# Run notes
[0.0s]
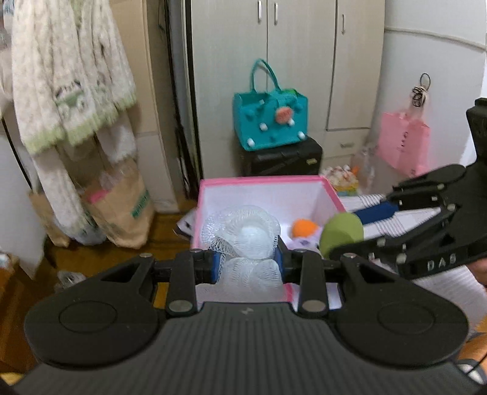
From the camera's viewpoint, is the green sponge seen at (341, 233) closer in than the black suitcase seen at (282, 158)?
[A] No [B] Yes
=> B
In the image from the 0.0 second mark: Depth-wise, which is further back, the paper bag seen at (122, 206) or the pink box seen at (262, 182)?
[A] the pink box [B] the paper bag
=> B
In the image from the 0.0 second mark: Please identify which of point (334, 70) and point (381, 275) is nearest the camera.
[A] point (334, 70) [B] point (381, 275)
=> B
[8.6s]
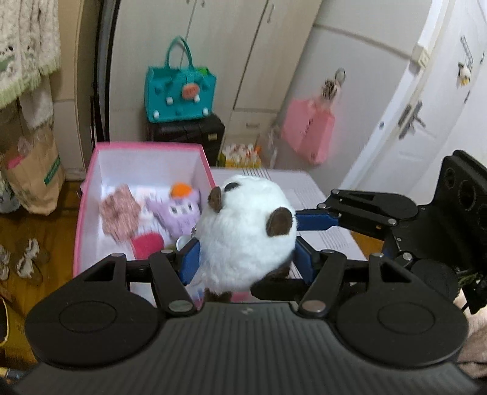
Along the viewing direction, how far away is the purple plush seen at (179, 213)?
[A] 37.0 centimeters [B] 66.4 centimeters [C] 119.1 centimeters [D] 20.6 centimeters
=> A
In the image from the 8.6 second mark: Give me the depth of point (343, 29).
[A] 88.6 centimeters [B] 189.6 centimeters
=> A
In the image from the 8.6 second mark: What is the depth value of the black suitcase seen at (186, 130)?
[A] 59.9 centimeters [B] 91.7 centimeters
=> B
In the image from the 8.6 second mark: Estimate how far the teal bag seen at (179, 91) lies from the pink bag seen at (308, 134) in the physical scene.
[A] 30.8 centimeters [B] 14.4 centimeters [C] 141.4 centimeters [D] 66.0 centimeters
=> D
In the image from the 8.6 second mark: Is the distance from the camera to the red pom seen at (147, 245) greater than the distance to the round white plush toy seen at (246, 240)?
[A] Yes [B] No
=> A
